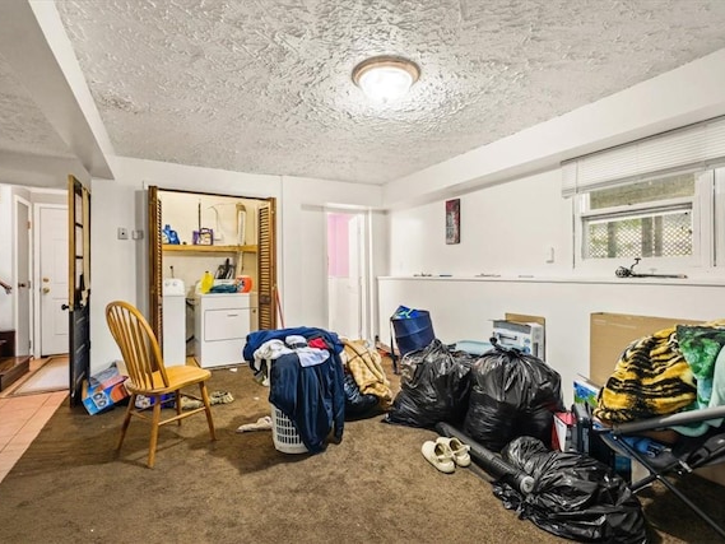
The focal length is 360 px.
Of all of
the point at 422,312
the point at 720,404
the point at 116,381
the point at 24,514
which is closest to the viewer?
the point at 720,404

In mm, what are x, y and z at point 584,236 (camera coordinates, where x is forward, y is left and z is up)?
(3002, -1774, 286)

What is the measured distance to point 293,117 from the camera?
9.27 ft

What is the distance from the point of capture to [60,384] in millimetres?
3623

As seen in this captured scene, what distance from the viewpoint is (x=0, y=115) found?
2570mm

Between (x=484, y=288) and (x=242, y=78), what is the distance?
270 centimetres

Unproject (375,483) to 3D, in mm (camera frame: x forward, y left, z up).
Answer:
(1928, -63, -1119)

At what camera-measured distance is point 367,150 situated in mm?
3636

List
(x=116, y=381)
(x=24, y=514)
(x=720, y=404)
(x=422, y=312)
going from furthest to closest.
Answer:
(x=422, y=312)
(x=116, y=381)
(x=24, y=514)
(x=720, y=404)

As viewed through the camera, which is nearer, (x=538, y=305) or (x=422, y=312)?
(x=538, y=305)

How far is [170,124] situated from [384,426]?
2.87 metres

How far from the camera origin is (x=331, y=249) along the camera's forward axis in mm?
6338

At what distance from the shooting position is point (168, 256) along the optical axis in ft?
15.9

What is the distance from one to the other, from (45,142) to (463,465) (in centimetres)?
415

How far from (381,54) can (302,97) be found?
71 cm

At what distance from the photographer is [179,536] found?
1522 millimetres

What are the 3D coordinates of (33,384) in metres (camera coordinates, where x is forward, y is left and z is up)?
(3.58, 3.37, -1.15)

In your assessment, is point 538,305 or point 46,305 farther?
point 46,305

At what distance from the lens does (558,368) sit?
2.90 meters

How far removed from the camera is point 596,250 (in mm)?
2942

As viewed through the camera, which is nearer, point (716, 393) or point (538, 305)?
point (716, 393)

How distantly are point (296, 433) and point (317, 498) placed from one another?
18.5 inches

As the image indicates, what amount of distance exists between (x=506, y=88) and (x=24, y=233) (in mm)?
5689
